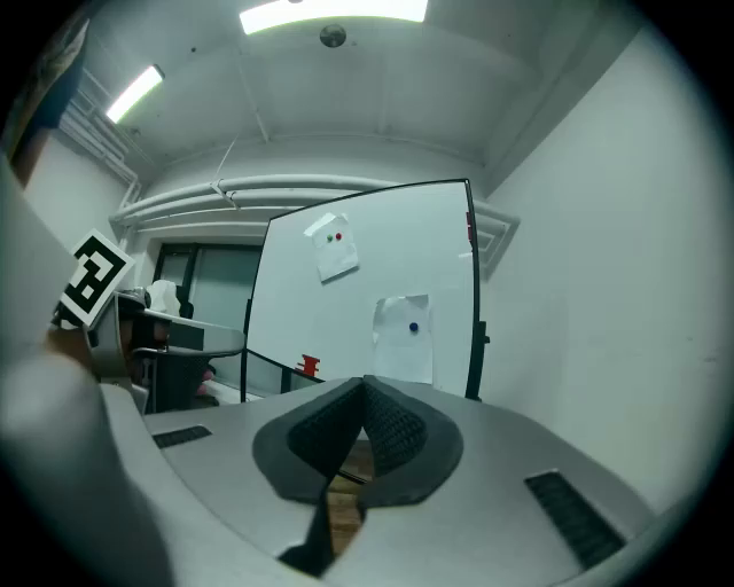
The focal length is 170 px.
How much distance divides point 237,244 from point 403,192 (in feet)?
6.581

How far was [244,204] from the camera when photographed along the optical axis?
4.483 feet

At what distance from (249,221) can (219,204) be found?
1.233 ft

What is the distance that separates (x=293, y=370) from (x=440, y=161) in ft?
8.605

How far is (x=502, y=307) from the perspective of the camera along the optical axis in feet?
4.315

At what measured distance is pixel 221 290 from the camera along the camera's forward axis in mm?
1680

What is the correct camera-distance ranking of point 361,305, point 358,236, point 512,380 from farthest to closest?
point 512,380
point 358,236
point 361,305

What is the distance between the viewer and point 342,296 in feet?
2.368

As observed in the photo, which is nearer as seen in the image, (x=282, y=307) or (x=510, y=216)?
(x=282, y=307)

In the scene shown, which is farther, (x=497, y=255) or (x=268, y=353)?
(x=497, y=255)

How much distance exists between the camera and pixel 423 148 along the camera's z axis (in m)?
1.815

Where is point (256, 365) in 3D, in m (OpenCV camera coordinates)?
(-1.138, 0.770, 1.526)

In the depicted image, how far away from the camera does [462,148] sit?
68.44 inches

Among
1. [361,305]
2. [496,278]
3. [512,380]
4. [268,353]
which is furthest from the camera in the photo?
[496,278]

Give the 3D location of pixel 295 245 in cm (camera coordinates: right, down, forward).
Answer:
(-40.0, -24.9, 91.1)

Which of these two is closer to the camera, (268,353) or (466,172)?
(268,353)

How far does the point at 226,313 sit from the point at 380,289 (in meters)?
1.944

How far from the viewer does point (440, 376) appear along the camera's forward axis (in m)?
0.513

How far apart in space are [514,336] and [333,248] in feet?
4.906

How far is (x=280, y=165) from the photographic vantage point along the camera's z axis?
167.5 cm

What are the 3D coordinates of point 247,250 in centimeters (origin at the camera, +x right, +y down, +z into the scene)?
(-139.3, -46.5, 175.7)

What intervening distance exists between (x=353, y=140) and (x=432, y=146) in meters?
1.023

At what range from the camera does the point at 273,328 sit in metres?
0.859
